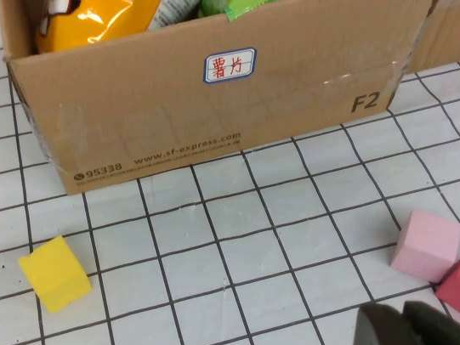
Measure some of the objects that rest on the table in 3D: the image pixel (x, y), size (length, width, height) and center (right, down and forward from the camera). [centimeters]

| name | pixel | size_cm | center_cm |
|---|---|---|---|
| yellow cube | [53, 271] | [3.8, 3.6, 3.7] | [-13.0, 8.0, 37.5] |

